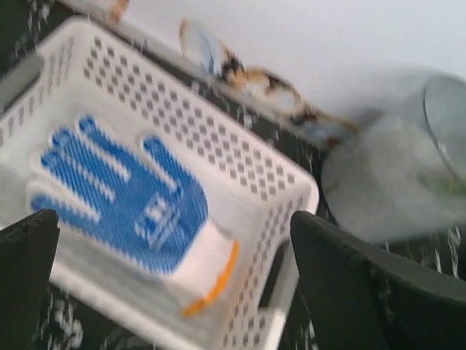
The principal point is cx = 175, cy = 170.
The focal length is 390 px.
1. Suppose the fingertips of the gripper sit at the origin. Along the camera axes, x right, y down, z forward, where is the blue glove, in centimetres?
-2.7, 2.4, 23.3
